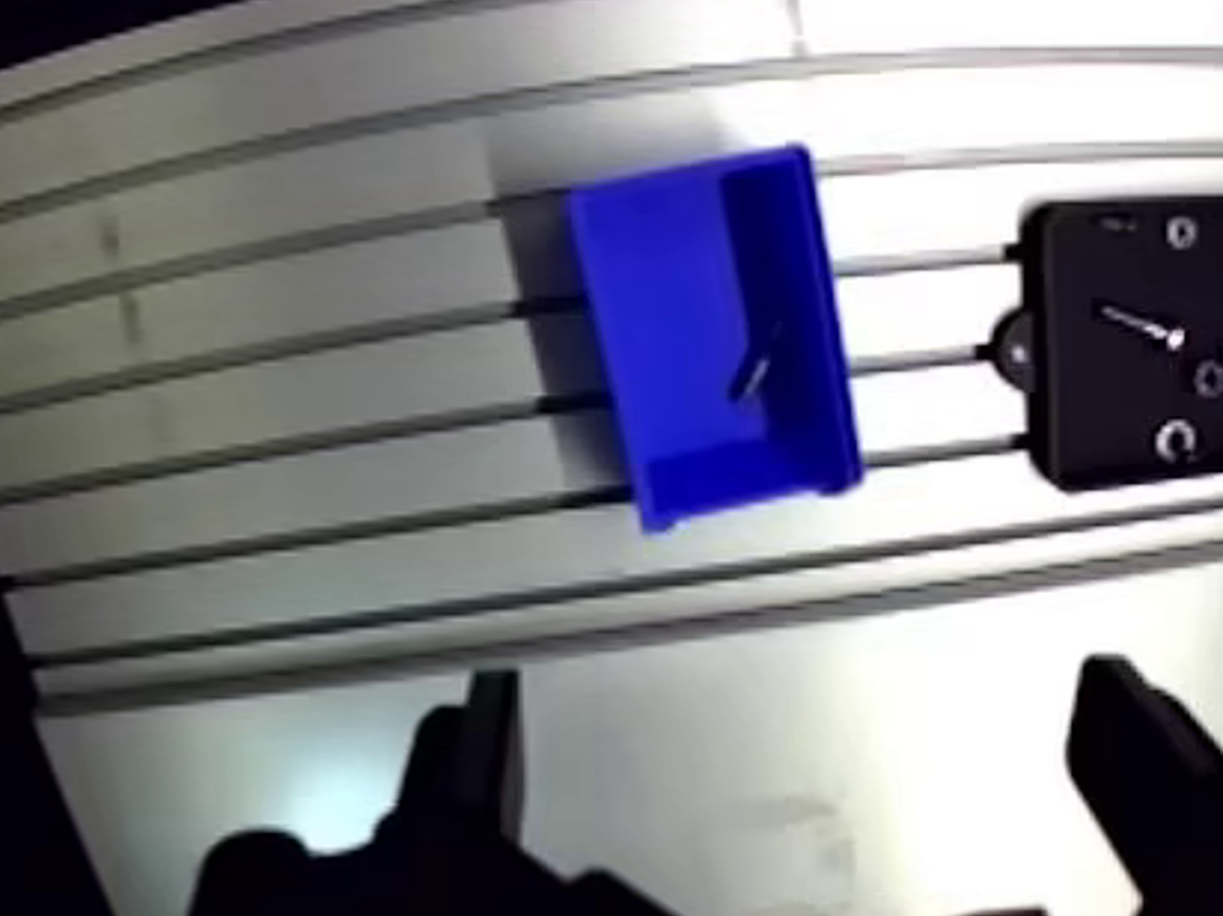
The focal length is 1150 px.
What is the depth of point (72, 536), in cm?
57.7
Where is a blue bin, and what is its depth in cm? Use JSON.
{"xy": [694, 233], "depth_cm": 52.4}
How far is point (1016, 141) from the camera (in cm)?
51.0
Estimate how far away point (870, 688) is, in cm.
60.9
